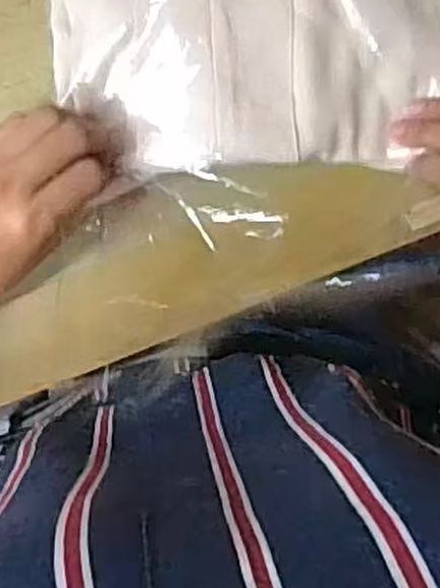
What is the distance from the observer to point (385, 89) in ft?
1.26

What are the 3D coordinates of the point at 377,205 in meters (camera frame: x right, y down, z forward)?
(0.081, -0.047, 0.393)

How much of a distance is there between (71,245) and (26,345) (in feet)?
0.19

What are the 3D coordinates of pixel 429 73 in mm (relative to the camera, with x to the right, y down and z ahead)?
(107, -114, 382)

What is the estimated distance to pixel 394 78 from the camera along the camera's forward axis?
0.38m

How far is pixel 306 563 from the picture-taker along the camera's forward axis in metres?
0.22

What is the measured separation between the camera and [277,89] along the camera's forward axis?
373mm

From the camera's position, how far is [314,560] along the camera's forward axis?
0.22 metres

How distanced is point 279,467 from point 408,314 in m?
0.13

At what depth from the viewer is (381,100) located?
38.5 centimetres

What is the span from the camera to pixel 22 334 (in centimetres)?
40.4

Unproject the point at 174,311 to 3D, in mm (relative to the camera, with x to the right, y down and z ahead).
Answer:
(-24, 7, 403)

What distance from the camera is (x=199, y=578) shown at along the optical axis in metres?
0.22

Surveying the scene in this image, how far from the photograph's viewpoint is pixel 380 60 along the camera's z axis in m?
0.38
